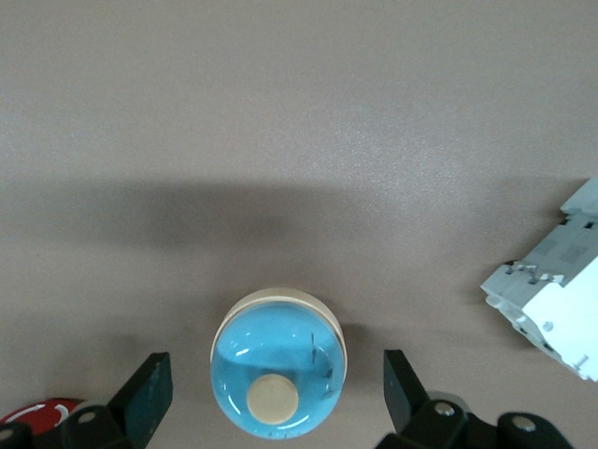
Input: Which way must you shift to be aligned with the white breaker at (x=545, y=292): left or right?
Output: Right
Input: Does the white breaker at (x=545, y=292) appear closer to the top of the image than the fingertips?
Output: Yes
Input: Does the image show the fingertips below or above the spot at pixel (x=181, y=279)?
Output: Below
